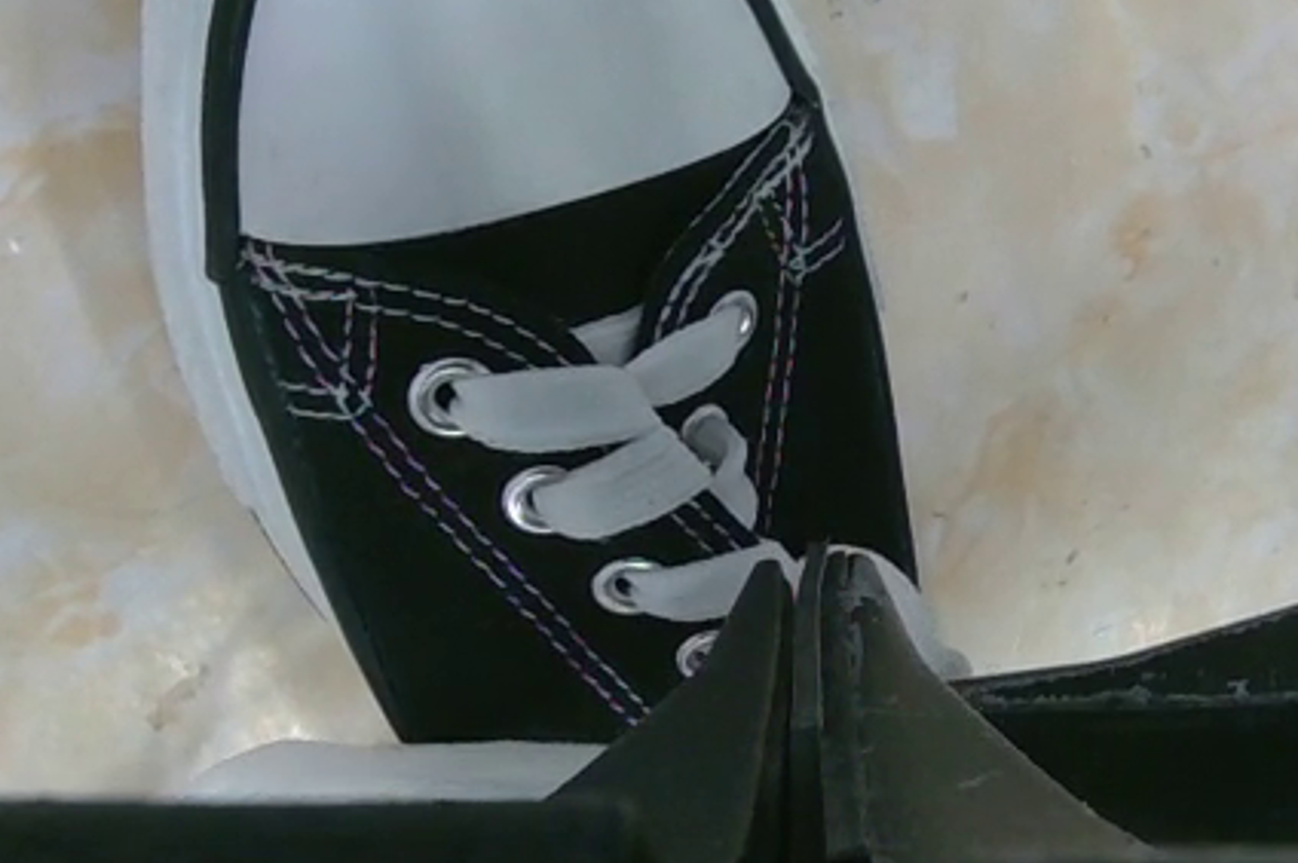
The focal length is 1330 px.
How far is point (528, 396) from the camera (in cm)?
14.7
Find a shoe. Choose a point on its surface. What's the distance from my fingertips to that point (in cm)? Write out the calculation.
Where the fingertips would meet: pixel (817, 588), depth ≈ 14.9 cm
Shoe: pixel (503, 218), depth ≈ 14.4 cm
Ahead = object depth - fingertip depth = 14.4 - 14.9 = -0.5 cm
Right of the fingertips ≈ -3.4 cm
Down from the fingertips ≈ -4.1 cm
Straight-line distance = sqrt(ahead^2 + right^2 + down^2) = sqrt((-0.5)^2 + (-3.4)^2 + (-4.1)^2) = 5.3 cm
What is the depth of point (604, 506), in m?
0.153
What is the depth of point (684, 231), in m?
0.160
